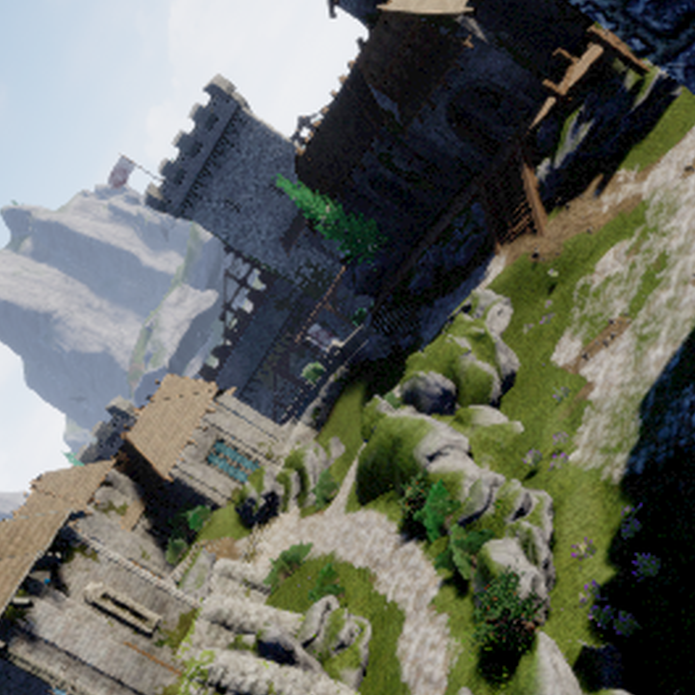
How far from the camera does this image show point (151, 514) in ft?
160

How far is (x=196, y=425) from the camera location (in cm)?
4942

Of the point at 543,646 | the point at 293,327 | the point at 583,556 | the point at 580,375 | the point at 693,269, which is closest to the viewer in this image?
the point at 543,646

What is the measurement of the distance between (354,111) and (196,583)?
30675mm

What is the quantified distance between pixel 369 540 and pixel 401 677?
853 cm

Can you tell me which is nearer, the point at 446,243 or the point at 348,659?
the point at 348,659

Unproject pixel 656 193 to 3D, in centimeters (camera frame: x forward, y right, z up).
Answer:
(3579, 1200, 577)

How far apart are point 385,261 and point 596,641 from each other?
37148 millimetres

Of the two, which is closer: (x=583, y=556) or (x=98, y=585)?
(x=583, y=556)

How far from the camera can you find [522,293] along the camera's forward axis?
40199 millimetres

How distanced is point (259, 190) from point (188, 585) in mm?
44053

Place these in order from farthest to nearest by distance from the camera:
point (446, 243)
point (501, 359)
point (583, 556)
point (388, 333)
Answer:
1. point (388, 333)
2. point (446, 243)
3. point (501, 359)
4. point (583, 556)

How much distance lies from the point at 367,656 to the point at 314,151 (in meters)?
38.0

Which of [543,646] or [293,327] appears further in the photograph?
[293,327]

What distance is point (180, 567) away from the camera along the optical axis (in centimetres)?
4551

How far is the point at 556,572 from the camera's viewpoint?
76.4ft

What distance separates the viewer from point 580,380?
31012mm

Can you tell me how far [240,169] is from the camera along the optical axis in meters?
72.9

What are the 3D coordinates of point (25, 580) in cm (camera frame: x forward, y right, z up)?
(2326, -948, -686)

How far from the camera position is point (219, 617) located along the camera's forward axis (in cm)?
2834

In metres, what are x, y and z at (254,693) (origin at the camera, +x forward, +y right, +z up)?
(24.07, -2.82, -10.46)

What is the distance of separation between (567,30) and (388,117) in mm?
9648

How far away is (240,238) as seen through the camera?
2896 inches
